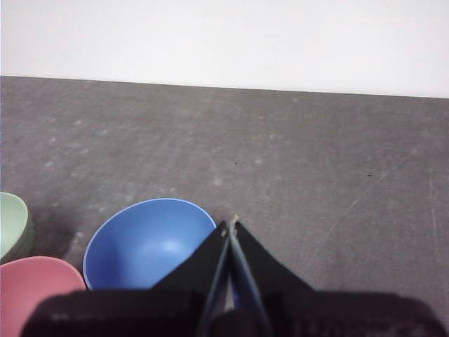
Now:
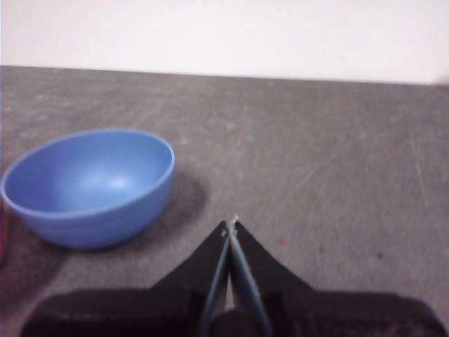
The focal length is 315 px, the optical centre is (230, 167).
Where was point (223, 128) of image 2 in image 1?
[252, 162]
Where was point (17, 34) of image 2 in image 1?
[46, 48]
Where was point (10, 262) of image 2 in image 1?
hidden
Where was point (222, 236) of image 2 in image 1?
on the gripper
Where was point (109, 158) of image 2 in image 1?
[159, 219]
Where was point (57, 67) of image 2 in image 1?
[87, 79]
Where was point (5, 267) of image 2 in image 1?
hidden
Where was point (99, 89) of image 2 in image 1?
[132, 111]
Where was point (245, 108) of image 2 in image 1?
[271, 135]
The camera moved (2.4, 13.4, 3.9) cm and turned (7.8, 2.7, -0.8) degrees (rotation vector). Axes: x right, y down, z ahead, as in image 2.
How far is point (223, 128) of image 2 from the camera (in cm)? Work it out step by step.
Same point in image 1: (252, 162)
Lens distortion: small
Without the rotation = (252, 162) rotated by (-7.8, -2.7, 0.8) degrees = (237, 205)
Disparity in y = 205 - 128 = 77 px
Pixels from centre = 205 - 167 = 38 px
Depth = (focal length * move down - pixels from centre * move ahead) / disparity = (315 * 13.4 - 38 * 3.9) / 77 = (4221 - 148.2) / 77 = 4072.8 / 77 = 52.9 cm
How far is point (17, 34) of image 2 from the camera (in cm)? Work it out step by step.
Same point in image 1: (46, 48)
Lens distortion: small
Without the rotation = (46, 48) rotated by (-7.8, -2.7, 0.8) degrees = (35, 90)
Disparity in y = 90 - 34 = 56 px
Pixels from centre = 90 - 167 = -77 px
Depth = (focal length * move down - pixels from centre * move ahead) / disparity = (315 * 13.4 - (-77) * 3.9) / 56 = (4221 - (-300.3)) / 56 = 4521.3 / 56 = 80.7 cm
